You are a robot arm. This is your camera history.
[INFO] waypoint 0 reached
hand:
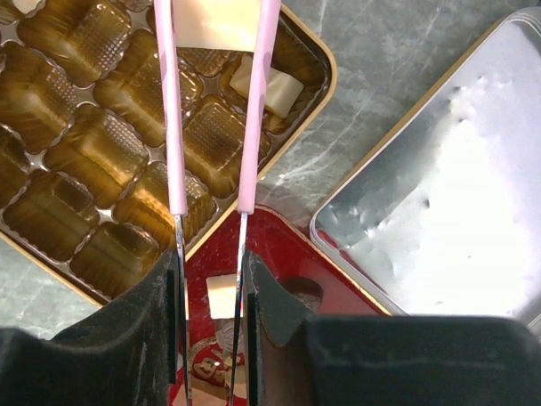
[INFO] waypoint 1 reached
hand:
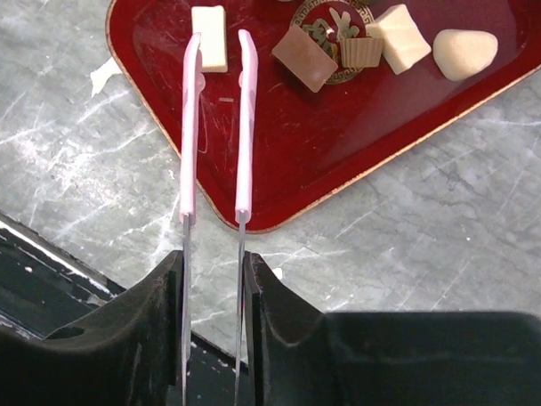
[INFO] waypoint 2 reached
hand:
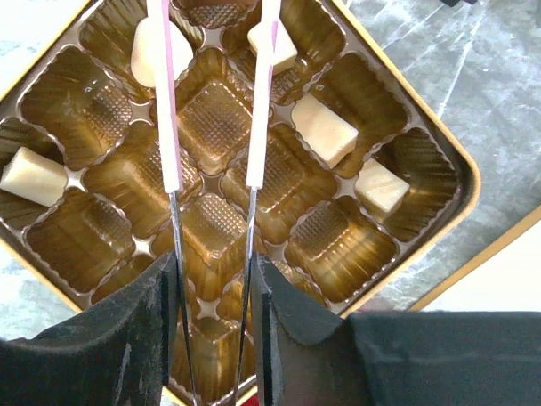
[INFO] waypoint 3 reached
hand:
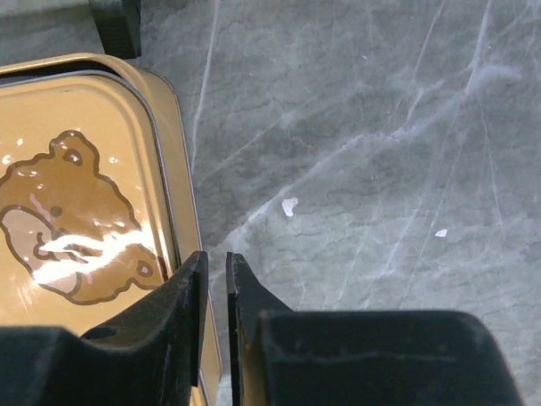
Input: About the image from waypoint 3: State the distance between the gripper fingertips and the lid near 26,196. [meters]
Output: 0.070
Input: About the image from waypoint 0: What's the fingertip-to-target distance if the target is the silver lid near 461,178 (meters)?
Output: 0.192
